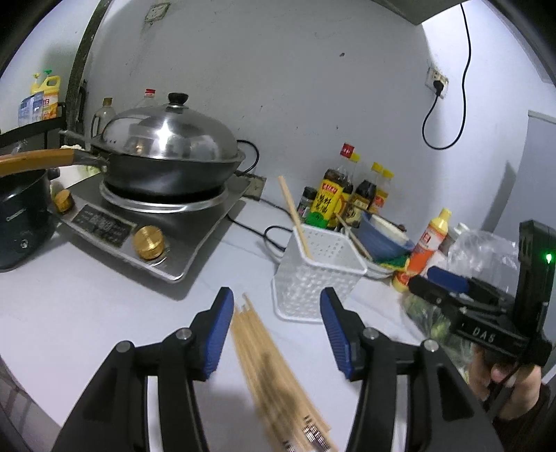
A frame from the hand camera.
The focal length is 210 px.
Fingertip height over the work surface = 0.16 m
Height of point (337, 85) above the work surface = 0.43 m
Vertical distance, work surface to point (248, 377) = 0.00 m
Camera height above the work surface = 0.25 m
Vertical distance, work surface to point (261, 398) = 0.00 m
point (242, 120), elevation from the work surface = 0.23 m
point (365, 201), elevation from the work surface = 0.13 m
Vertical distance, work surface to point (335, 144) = 0.25 m
